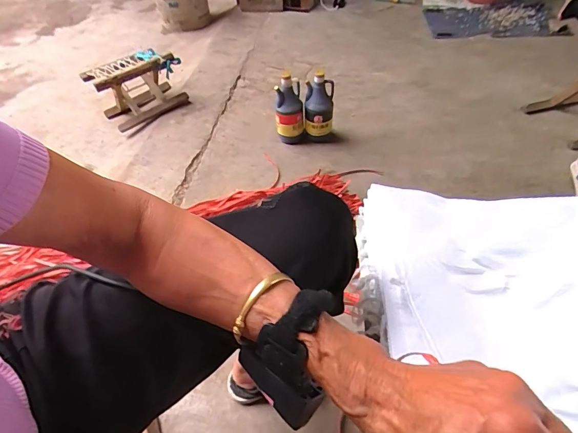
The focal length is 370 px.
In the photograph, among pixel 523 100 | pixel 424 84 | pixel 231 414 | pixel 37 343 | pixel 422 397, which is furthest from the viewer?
pixel 424 84

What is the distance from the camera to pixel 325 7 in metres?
2.01

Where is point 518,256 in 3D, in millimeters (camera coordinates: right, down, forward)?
(274, 48, 443)

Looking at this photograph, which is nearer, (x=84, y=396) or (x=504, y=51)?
(x=84, y=396)

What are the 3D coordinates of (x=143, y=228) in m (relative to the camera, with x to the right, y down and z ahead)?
(-0.110, 0.009, 0.280)

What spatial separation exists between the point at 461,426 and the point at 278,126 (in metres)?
0.99

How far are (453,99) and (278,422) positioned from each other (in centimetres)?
93.6

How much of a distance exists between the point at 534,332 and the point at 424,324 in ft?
0.43

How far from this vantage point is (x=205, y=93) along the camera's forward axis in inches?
55.41

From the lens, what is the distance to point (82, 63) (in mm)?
1753

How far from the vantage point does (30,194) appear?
220mm

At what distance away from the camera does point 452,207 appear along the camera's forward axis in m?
0.49

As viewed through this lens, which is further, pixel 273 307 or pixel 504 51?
pixel 504 51

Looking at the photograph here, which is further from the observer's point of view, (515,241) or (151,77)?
(151,77)

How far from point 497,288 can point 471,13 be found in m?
1.10

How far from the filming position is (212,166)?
1.10 metres

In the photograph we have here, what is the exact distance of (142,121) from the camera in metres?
1.28

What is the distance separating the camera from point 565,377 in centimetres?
35.3

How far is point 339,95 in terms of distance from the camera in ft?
4.17

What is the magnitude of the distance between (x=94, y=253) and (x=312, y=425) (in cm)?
48.5

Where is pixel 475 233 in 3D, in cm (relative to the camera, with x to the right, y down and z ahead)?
(23.1, 2.1, 46.1)

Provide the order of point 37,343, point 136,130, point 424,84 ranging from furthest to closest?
point 136,130, point 424,84, point 37,343
